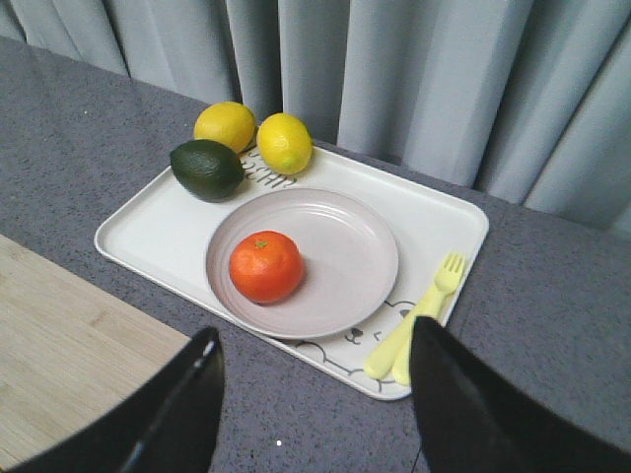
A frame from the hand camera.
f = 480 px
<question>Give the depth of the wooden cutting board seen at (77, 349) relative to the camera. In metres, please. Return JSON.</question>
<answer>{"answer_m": 0.442}</answer>
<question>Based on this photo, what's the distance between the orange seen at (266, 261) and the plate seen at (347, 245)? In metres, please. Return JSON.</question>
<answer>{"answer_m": 0.122}</answer>
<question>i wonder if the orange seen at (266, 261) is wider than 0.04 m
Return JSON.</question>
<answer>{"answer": true}</answer>
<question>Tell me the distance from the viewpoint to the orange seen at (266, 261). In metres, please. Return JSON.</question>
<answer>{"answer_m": 0.450}</answer>
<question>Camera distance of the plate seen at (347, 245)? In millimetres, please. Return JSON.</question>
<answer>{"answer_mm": 540}</answer>
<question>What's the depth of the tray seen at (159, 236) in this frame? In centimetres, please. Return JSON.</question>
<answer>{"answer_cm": 54.9}</answer>
